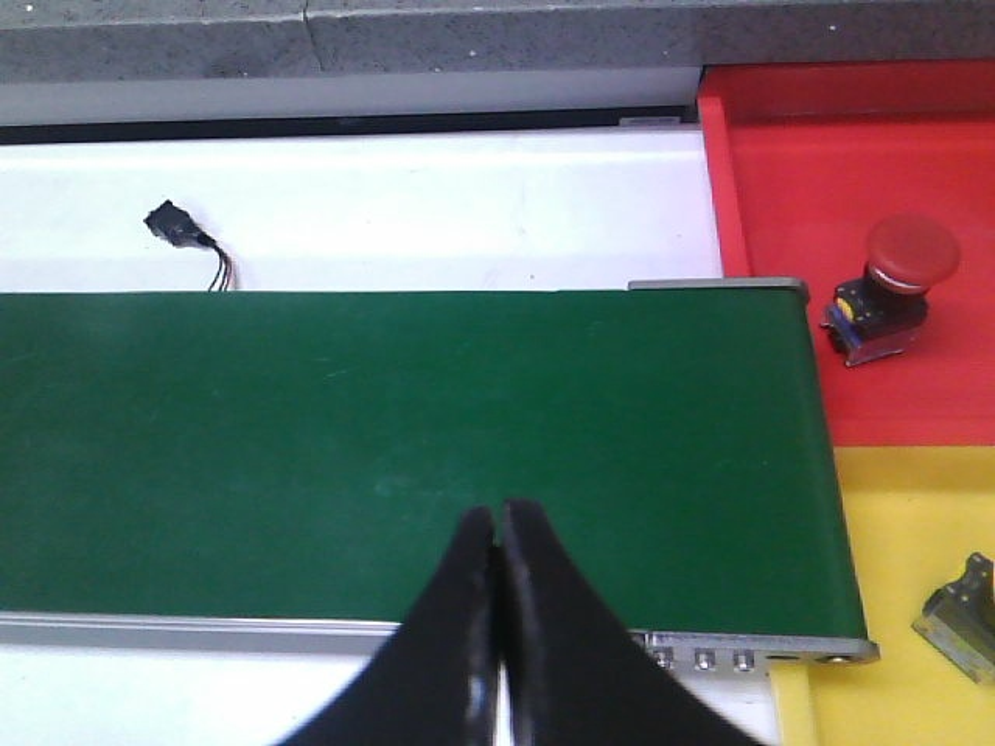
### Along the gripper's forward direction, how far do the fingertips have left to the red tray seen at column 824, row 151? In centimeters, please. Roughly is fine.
Roughly 37 centimeters ahead of the tips.

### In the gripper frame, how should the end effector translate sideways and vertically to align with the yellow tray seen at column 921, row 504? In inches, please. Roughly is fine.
It's 7 inches right and 4 inches down in the gripper's frame.

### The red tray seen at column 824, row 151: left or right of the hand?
It's right for the red tray seen at column 824, row 151.

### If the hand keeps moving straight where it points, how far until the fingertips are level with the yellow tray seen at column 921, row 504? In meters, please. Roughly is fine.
Approx. 0.20 meters.

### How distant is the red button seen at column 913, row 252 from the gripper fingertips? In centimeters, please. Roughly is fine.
It's 28 centimeters.

